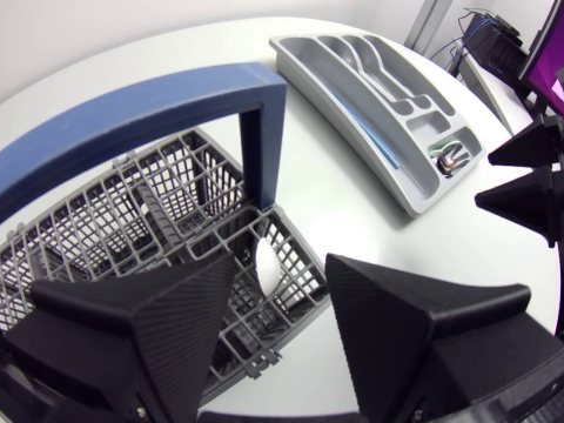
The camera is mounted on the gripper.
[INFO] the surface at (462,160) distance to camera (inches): 16
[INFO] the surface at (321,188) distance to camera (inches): 12
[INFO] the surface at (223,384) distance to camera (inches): 4
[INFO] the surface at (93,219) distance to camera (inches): 5
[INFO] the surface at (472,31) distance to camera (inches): 29
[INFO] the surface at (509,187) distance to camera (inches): 6
